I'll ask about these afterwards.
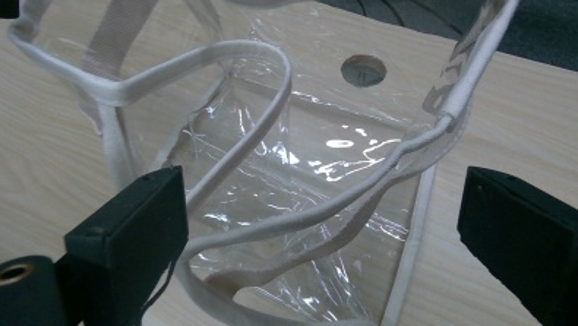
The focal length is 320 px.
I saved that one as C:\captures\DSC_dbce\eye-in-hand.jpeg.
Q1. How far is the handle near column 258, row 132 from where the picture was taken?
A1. approx. 321mm

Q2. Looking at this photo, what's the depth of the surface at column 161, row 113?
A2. approx. 352mm

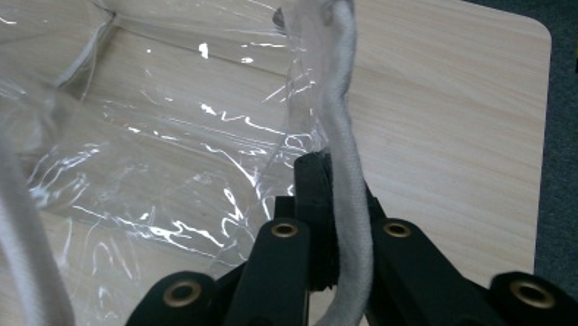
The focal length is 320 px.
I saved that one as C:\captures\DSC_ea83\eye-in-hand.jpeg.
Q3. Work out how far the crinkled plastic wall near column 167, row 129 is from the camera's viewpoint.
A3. approx. 284mm

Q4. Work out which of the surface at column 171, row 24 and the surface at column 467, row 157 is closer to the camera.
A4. the surface at column 467, row 157

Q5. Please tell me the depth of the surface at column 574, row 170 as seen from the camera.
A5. approx. 1027mm

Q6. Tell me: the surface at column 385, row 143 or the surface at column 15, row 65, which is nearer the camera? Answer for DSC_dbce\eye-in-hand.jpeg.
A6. the surface at column 385, row 143

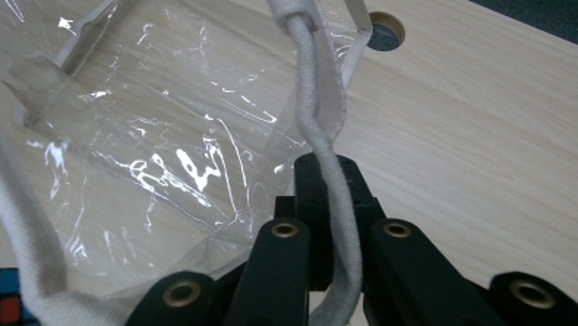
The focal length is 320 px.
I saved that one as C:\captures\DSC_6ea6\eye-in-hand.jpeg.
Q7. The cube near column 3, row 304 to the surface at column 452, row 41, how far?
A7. approx. 427mm

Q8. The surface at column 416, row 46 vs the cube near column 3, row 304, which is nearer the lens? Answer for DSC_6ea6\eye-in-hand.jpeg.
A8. the cube near column 3, row 304

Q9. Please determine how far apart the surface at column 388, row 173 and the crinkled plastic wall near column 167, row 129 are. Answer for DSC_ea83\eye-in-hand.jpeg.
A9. approx. 196mm

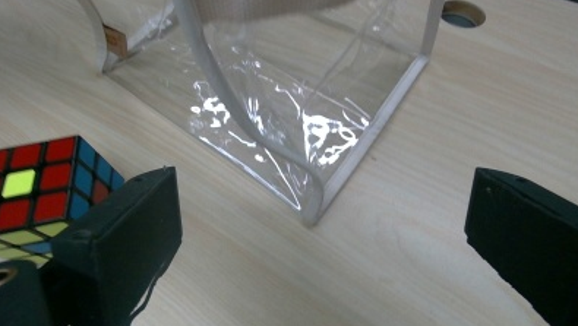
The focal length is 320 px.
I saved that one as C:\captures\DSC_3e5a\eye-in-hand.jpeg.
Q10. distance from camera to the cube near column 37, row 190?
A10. approx. 175mm

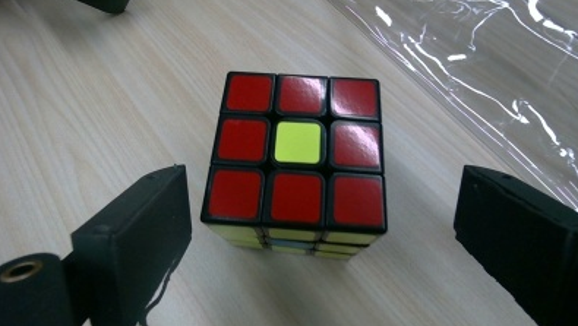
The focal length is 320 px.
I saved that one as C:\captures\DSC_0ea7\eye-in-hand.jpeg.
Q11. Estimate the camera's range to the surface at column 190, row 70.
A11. approx. 187mm

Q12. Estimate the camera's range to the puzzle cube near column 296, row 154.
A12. approx. 101mm

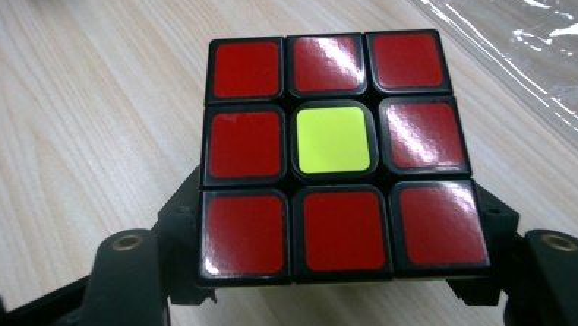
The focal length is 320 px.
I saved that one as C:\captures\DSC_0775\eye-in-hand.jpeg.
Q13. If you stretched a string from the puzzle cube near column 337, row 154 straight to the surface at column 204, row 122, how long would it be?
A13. approx. 27mm

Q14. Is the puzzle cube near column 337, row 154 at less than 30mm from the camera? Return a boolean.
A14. false

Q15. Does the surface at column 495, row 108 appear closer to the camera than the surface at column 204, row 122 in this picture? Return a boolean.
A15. false

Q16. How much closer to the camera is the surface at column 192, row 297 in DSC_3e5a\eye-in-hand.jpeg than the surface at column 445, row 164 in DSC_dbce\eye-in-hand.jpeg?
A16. 94mm

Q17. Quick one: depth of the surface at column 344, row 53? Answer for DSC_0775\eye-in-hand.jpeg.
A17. approx. 64mm

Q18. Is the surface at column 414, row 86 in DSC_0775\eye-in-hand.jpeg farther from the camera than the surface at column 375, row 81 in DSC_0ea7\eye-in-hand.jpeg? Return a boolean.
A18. false

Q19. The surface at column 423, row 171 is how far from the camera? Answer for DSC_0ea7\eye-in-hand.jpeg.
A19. approx. 159mm

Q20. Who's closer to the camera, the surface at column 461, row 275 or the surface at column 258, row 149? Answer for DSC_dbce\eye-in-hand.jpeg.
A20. the surface at column 461, row 275

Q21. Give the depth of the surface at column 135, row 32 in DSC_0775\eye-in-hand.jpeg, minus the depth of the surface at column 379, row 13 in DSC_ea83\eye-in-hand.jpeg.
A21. -174mm

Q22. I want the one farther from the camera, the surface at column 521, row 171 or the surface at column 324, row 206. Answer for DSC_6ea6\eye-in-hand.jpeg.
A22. the surface at column 521, row 171

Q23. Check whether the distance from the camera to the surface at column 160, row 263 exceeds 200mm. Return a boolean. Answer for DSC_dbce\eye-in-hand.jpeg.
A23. false

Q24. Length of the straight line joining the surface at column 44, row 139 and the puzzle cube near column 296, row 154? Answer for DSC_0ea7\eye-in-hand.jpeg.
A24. approx. 149mm

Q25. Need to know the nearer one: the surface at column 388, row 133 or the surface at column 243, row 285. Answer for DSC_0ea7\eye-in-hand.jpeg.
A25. the surface at column 243, row 285

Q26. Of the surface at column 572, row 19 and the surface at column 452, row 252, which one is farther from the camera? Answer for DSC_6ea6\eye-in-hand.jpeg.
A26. the surface at column 572, row 19

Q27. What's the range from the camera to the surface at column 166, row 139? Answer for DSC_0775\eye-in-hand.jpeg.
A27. approx. 131mm

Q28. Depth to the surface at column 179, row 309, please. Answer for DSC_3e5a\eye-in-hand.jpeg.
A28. approx. 196mm

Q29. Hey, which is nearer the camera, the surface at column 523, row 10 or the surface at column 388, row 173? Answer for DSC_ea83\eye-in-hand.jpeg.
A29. the surface at column 388, row 173

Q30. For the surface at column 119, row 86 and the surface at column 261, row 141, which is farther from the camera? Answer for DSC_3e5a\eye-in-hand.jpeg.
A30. the surface at column 119, row 86

